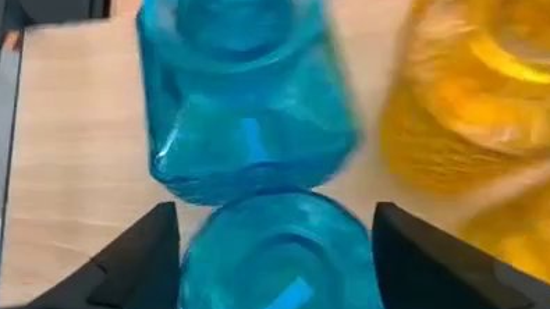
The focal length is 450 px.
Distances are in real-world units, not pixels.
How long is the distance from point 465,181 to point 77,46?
21.8 cm

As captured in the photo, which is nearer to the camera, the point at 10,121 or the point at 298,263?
the point at 298,263

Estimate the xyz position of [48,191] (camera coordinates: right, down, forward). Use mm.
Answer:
(-120, 19, 230)

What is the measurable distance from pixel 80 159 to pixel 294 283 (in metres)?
0.165

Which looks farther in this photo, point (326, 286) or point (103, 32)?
point (103, 32)

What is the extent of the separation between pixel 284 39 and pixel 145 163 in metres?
0.138

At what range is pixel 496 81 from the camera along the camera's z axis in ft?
0.506

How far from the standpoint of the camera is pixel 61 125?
24.2cm

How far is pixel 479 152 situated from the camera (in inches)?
6.55

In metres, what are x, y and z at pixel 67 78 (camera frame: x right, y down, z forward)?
(-0.119, -0.044, 0.251)

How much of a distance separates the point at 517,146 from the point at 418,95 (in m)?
0.036

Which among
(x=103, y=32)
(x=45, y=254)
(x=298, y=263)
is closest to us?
(x=298, y=263)

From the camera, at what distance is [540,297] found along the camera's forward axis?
65 millimetres

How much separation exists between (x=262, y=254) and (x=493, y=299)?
0.063 meters

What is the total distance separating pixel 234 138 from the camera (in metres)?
0.134

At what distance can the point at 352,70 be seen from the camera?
257 millimetres

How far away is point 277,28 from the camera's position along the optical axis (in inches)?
4.88

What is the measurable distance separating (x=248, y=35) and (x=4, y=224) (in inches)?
7.06

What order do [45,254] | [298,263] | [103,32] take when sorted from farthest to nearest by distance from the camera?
[103,32]
[45,254]
[298,263]

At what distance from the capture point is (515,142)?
0.530 feet

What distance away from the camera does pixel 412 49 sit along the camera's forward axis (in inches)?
6.73

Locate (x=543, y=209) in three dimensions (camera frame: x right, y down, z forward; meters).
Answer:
(0.085, 0.017, 0.152)

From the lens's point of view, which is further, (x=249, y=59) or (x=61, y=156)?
(x=61, y=156)
